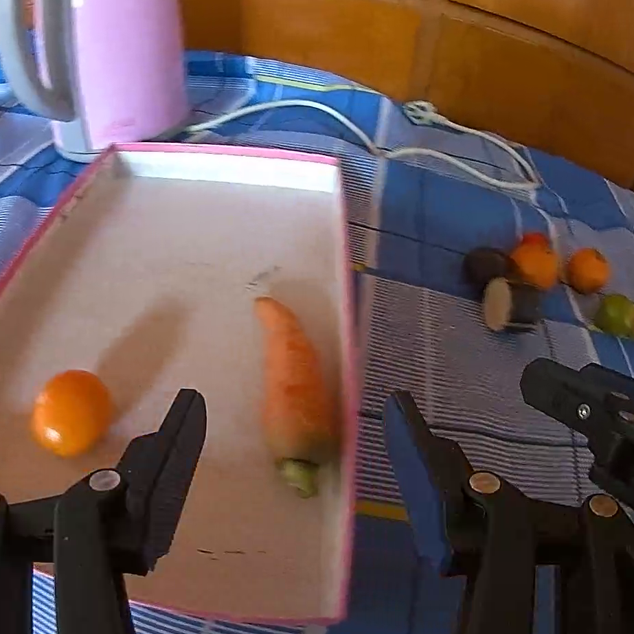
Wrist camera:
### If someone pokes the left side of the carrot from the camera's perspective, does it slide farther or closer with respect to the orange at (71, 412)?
Farther.

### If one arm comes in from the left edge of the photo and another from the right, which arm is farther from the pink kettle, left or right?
Right.

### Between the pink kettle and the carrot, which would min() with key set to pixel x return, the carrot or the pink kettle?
The pink kettle.

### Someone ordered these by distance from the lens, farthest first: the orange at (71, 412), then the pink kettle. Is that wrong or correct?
Wrong.

